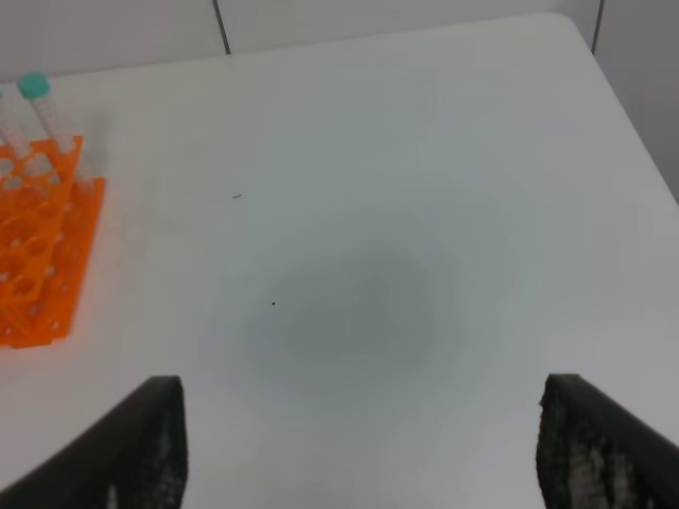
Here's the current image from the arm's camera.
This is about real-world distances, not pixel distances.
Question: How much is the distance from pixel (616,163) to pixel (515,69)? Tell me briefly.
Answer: Just about 0.152 metres.

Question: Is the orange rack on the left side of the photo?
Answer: Yes, at the left edge.

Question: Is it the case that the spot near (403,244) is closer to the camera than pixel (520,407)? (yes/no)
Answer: no

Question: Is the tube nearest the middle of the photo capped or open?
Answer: Capped.

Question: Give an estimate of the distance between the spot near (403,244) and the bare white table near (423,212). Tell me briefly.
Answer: About 0.037 metres apart.

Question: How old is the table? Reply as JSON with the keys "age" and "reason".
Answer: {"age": null, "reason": "The photo doesn't show how old the table is."}

